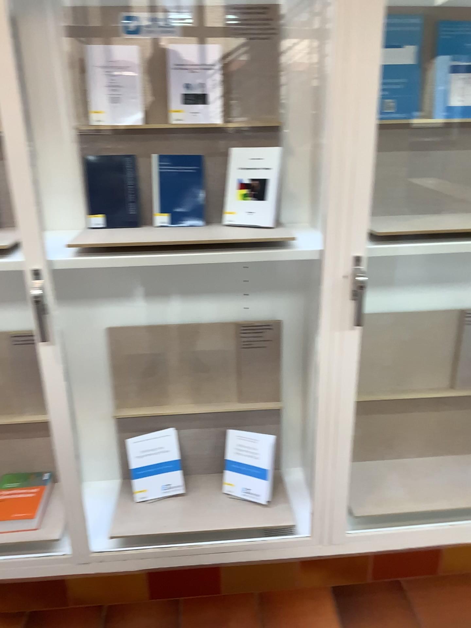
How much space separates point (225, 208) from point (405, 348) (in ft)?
2.82

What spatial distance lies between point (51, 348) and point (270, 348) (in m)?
0.75

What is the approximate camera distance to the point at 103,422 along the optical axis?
1908 mm

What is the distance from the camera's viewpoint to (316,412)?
5.09 feet

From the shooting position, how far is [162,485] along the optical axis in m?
1.87

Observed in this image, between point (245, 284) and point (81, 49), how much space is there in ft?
2.82

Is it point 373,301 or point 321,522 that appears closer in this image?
point 321,522

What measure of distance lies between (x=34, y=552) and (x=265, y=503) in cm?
78

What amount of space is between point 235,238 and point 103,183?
460mm

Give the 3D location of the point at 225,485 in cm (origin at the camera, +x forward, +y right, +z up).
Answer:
(182, -3, -62)

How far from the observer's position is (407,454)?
79.4 inches

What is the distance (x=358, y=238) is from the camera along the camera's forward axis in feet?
4.65

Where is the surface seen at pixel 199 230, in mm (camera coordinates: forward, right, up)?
(1422, -98, 209)

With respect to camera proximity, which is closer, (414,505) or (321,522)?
(321,522)

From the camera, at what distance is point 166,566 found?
5.53ft

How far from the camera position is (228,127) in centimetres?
154

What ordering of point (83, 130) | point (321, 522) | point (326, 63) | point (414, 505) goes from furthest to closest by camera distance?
point (414, 505), point (321, 522), point (83, 130), point (326, 63)

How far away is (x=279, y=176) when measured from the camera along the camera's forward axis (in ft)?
5.31

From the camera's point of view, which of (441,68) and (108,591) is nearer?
(441,68)

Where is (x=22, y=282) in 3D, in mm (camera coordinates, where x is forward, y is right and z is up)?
(1500, -611, 72)

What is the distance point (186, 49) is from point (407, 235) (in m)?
0.84

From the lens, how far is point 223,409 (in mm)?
1897

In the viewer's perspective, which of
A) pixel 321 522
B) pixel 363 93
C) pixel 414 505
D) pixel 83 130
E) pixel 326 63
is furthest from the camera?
pixel 414 505
